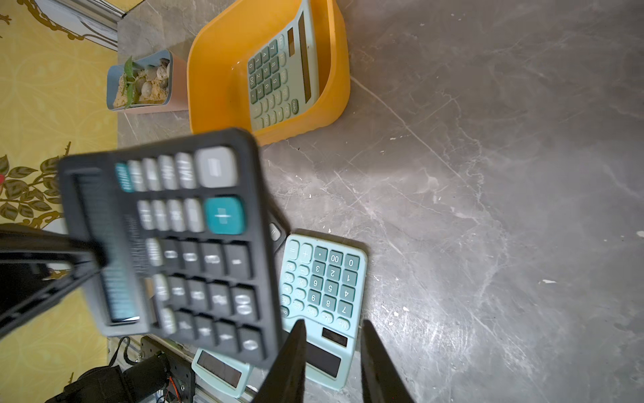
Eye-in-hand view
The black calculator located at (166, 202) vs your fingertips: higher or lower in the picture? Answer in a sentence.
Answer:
In the picture, the black calculator located at (166, 202) appears higher than the fingertips.
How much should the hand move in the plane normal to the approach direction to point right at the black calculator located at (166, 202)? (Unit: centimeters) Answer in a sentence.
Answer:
To center the black calculator located at (166, 202) on the tool axis, the gripper moves 9.2 cm left and 3.1 cm up.
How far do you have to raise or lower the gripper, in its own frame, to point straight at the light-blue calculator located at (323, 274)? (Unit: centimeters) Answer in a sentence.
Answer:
The up/down move of the end effector in its own frame that lines it up with the light-blue calculator located at (323, 274) is 11.5 cm down.
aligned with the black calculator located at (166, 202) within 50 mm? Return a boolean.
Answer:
false
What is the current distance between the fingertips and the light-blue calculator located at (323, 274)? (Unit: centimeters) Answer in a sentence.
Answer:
The gap between the jaw tips and the light-blue calculator located at (323, 274) is about 19.3 cm.
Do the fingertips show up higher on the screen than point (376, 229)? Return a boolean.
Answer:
False.
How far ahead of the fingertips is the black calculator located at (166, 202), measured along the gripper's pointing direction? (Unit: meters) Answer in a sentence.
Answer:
Counting only the direction the gripper points, the black calculator located at (166, 202) is ahead of the jaw tips by 0.050 m.
